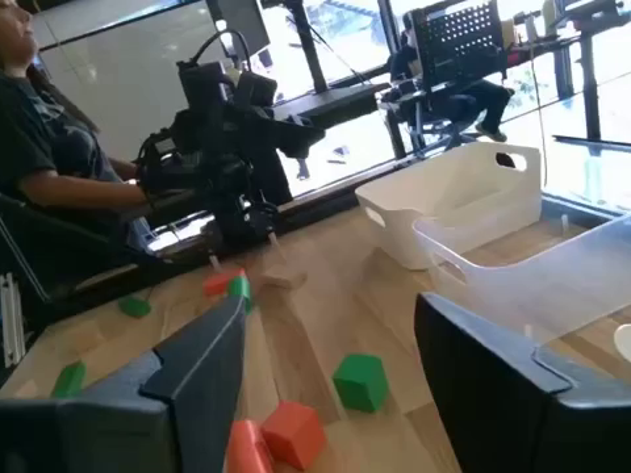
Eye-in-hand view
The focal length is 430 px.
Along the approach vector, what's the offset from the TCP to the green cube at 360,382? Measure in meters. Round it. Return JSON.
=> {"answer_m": 0.16}
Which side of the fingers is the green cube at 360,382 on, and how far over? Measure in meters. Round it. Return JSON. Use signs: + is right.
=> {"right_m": 0.04}
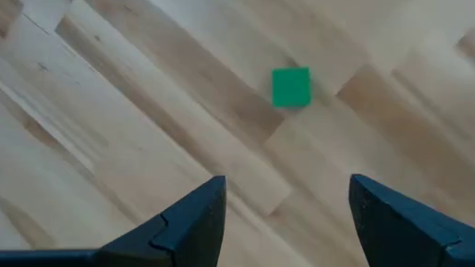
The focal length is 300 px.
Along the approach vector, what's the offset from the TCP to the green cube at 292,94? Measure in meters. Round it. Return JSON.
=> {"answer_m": 0.14}
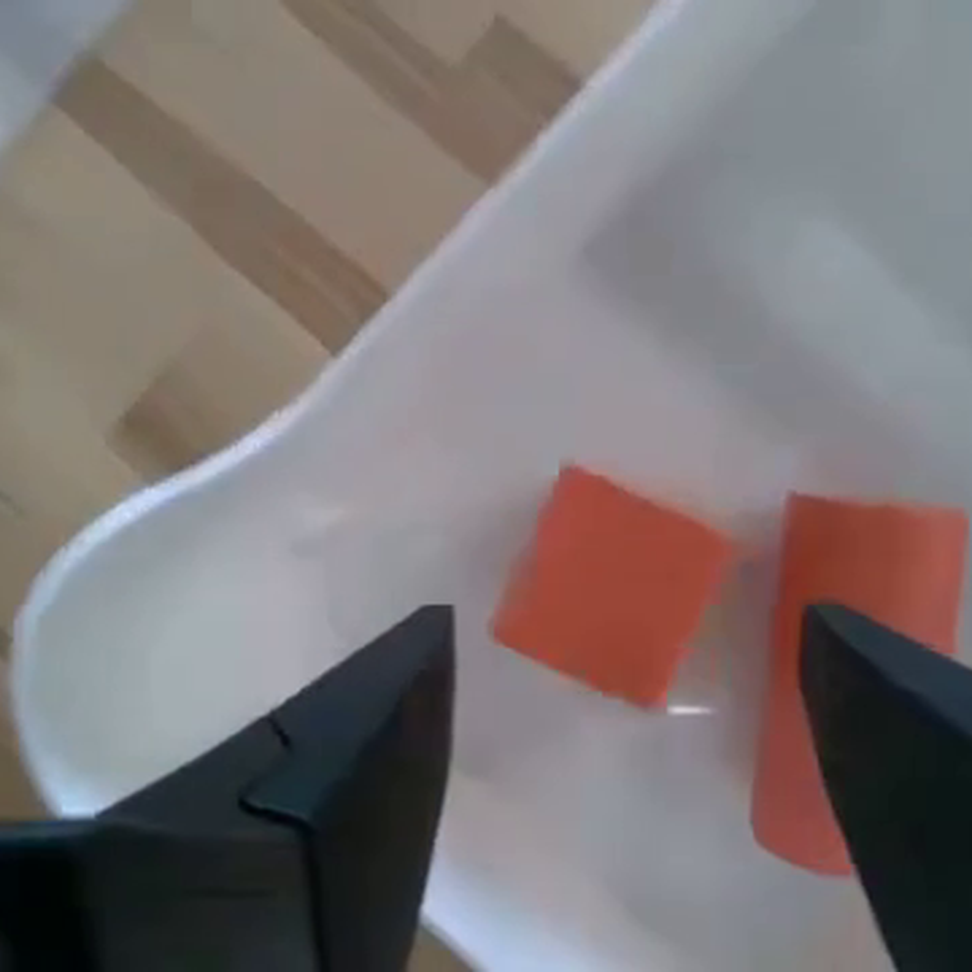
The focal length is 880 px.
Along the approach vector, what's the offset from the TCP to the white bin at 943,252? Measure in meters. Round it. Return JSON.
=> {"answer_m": 0.07}
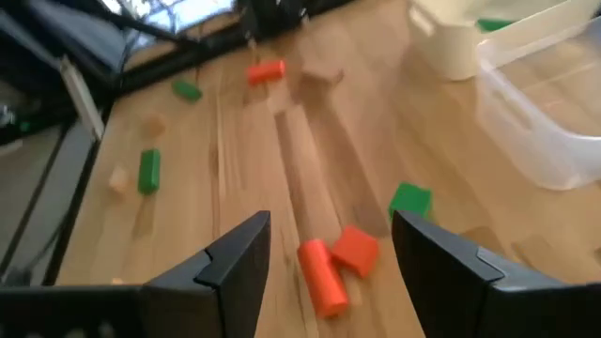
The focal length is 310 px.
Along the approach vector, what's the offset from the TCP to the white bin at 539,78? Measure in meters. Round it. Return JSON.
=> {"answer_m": 0.26}
